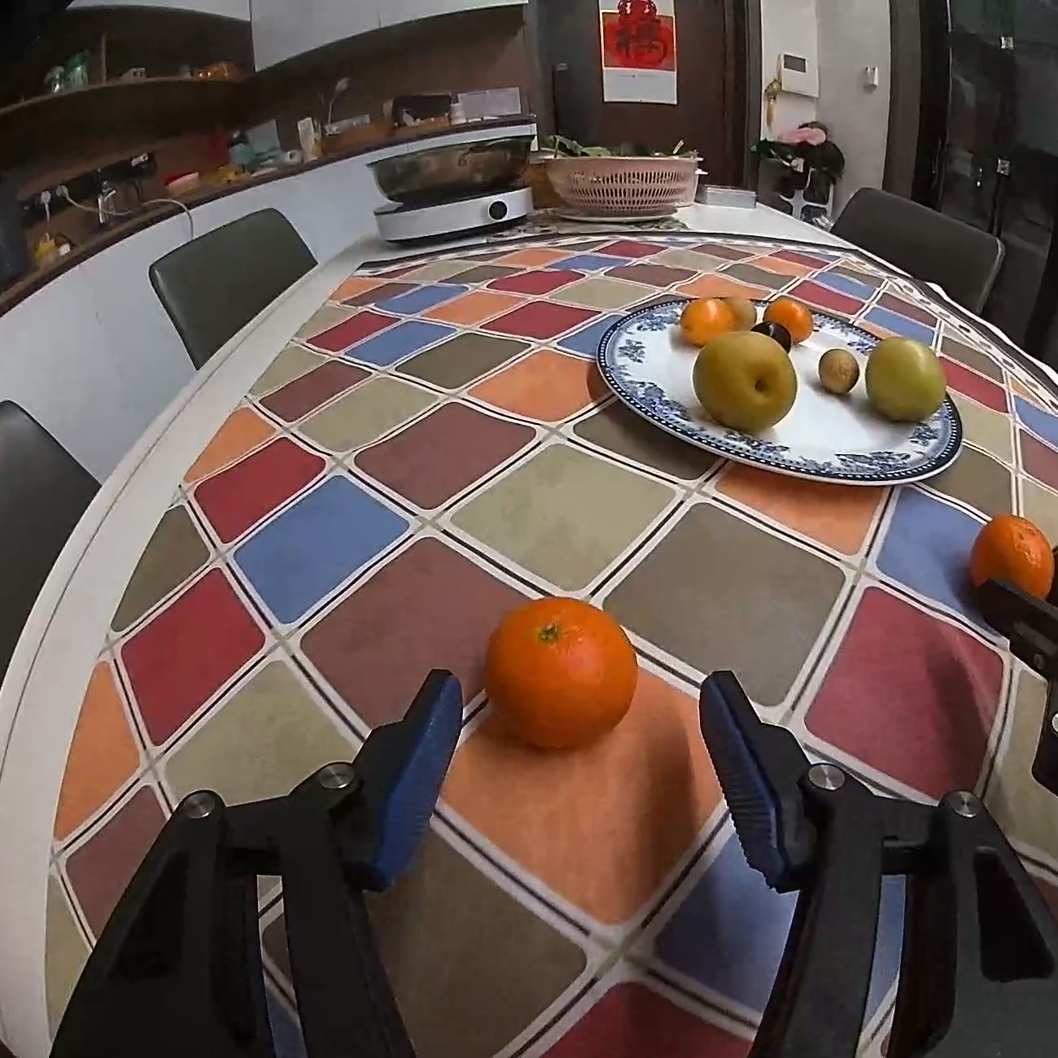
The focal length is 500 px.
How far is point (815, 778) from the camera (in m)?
0.074
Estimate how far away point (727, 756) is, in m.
0.096
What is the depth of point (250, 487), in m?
0.222
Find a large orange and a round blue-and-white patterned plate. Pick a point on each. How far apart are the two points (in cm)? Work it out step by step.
Large orange: pixel (561, 662), depth ≈ 11.6 cm
Round blue-and-white patterned plate: pixel (828, 439), depth ≈ 21.9 cm
Difference across the image ≈ 14.9 cm
Depth difference = 21.9 − 11.6 = 10.3 cm
Straight-line distance = √(difference across the image² + depth difference²) = √(14.9² + 10.3²) = 18.1 cm
